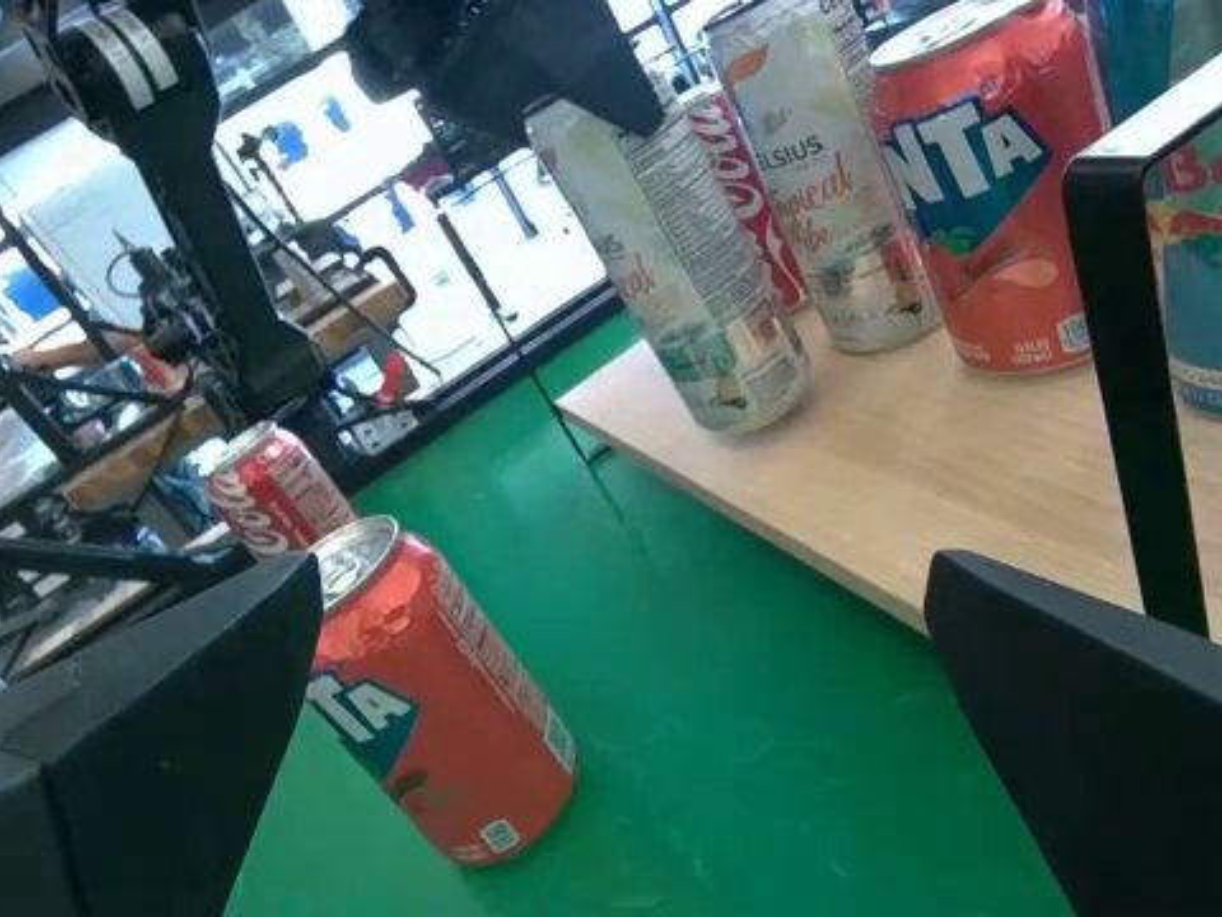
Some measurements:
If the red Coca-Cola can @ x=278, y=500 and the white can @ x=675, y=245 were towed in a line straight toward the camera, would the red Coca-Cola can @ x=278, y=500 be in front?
no
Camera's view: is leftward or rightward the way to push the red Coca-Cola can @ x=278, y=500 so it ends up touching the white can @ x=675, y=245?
rightward
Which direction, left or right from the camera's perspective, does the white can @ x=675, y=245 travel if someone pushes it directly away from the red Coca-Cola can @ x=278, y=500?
right
